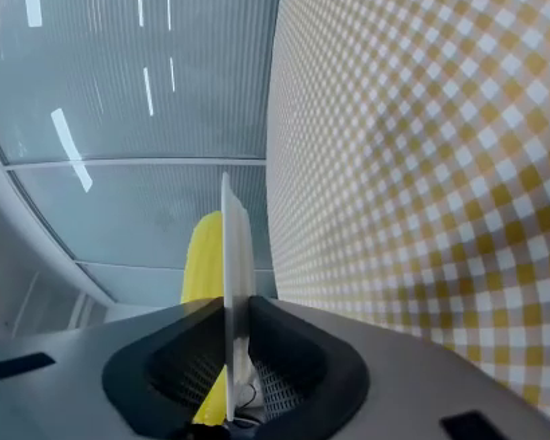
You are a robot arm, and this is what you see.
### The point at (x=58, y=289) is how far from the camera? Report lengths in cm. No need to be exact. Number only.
161

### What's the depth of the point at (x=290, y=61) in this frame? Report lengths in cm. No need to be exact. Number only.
39

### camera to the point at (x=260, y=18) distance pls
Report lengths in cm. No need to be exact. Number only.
49

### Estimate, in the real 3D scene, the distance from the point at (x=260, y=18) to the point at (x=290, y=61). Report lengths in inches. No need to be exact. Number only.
13

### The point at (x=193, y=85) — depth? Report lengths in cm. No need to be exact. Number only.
62

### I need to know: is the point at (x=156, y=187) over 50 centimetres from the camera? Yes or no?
Yes

